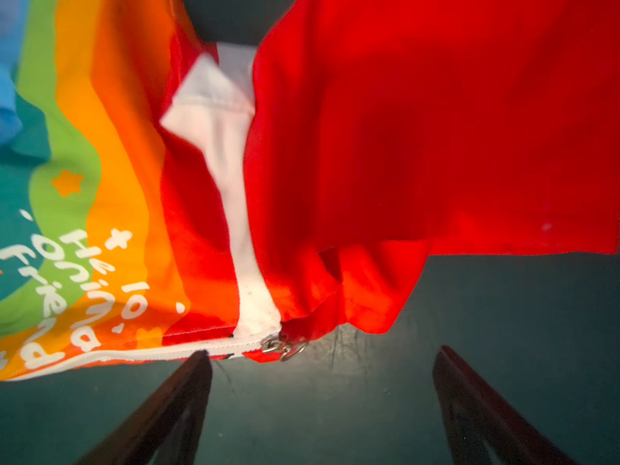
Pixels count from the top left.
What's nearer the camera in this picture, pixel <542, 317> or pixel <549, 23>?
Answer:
pixel <549, 23>
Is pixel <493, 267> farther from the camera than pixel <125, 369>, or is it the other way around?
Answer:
pixel <125, 369>
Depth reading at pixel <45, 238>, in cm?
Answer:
17.1
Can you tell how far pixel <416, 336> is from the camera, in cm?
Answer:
19.6
